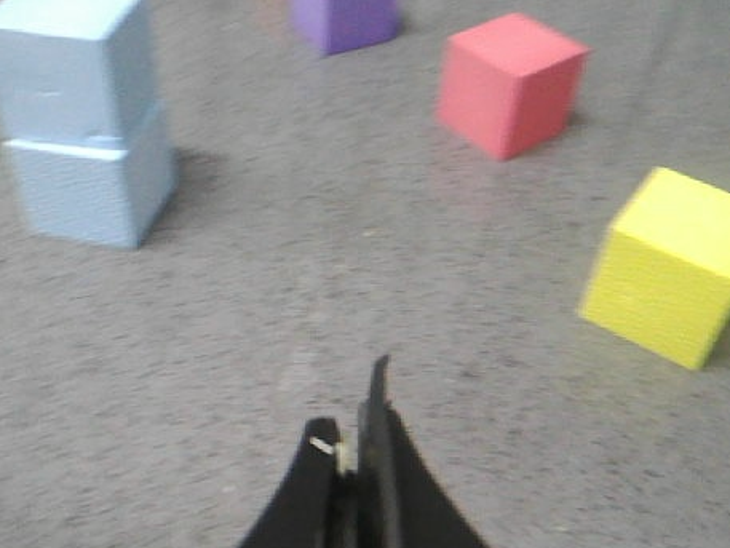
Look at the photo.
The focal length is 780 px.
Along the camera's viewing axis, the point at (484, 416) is 354 mm out.
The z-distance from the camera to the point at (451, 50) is 494 mm.
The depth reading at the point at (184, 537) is 304 mm.
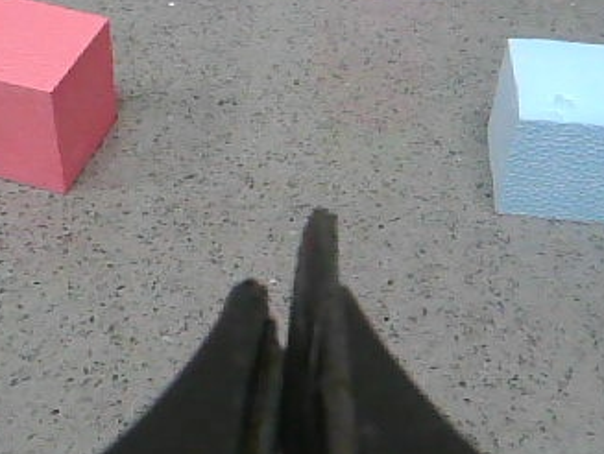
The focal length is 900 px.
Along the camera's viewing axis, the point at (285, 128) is 460 mm out.
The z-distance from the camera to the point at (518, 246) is 412 mm.
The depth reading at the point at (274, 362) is 111 mm.
